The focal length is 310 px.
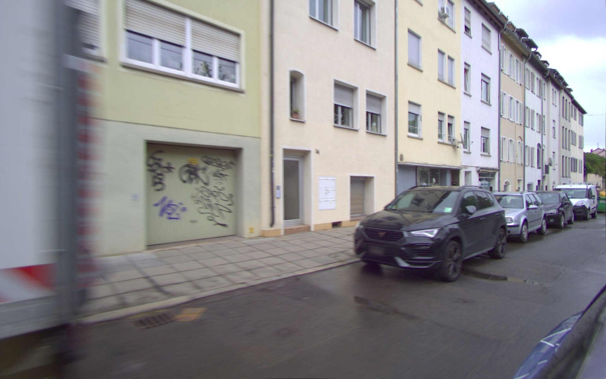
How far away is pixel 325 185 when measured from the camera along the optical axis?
9.96 m

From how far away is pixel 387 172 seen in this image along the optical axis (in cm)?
1228

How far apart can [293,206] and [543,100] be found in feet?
105

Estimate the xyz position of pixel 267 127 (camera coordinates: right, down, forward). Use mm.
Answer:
(-857, -1522, 8524)

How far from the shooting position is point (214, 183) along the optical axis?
8065 millimetres

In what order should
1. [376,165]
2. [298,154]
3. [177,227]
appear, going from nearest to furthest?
[177,227], [298,154], [376,165]

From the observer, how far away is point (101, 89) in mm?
1652

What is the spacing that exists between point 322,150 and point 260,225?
3090 millimetres

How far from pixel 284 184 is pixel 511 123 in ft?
74.1

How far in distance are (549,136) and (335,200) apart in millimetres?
32904

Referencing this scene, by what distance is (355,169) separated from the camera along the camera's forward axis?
36.1 ft

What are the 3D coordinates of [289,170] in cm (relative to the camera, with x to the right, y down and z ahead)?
(-30, -49, 1045)

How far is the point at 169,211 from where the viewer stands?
731 cm

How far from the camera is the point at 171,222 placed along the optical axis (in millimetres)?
7344

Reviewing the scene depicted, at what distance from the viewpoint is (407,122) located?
534 inches

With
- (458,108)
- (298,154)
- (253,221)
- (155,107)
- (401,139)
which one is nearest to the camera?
(155,107)

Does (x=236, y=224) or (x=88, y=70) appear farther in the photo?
(x=236, y=224)

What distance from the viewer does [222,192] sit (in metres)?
8.20

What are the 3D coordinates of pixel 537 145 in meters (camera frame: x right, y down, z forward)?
(21.99, -3.56, 28.84)

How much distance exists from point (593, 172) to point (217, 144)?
6620cm

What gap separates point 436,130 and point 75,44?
16147mm

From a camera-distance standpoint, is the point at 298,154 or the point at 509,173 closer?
the point at 298,154

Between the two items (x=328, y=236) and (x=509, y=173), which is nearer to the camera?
(x=328, y=236)
